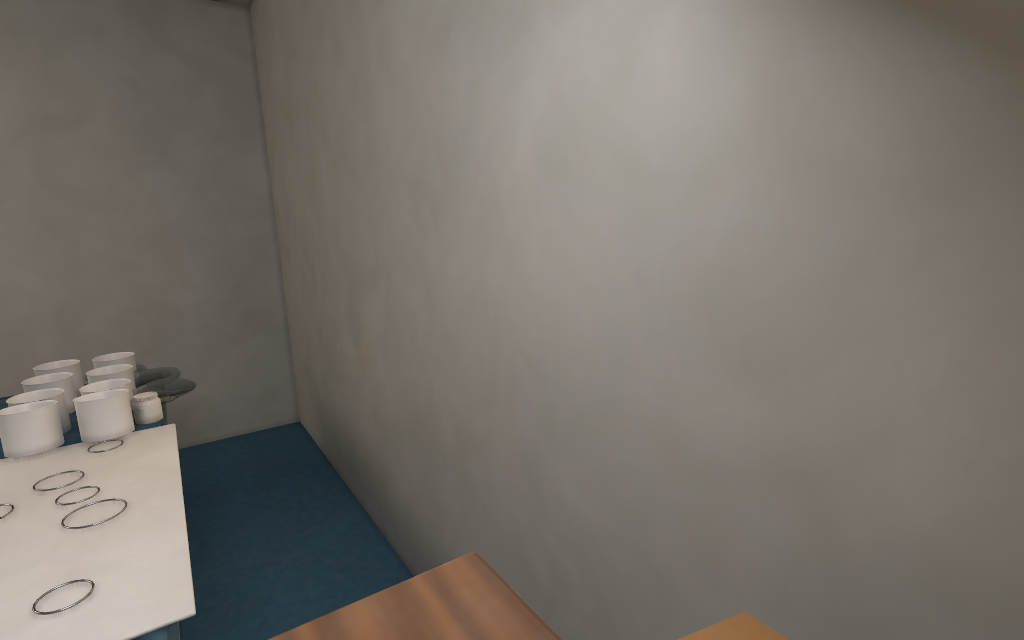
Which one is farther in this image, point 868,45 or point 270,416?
point 270,416

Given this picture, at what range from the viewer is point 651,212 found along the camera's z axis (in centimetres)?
102.6

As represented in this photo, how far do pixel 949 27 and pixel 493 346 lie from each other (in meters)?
1.21

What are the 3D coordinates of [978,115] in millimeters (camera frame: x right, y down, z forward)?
(536, -235, 608)

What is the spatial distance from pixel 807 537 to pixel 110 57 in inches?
179.92

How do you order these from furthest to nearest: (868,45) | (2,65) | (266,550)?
(2,65), (266,550), (868,45)

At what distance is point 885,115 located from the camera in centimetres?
68.4

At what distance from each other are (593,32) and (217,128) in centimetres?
370.9

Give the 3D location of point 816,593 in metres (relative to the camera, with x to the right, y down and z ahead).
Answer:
(0.490, 0.440, 0.853)

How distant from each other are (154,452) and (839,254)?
2.44 metres

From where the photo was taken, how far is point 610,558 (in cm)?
127.8

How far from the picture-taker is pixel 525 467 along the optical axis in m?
1.55

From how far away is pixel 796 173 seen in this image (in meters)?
0.79

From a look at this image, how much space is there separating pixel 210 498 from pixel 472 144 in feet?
9.79

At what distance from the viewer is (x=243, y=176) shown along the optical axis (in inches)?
157.70

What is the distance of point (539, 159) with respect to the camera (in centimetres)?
129.3

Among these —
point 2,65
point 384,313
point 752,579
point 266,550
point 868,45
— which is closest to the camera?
point 868,45

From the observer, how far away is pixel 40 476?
77.43 inches

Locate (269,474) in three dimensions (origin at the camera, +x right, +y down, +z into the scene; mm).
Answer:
(-1648, 1050, 3596)

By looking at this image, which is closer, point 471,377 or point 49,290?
point 471,377

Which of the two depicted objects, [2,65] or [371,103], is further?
[2,65]

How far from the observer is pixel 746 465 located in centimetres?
92.8

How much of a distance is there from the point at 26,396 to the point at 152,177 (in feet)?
6.18
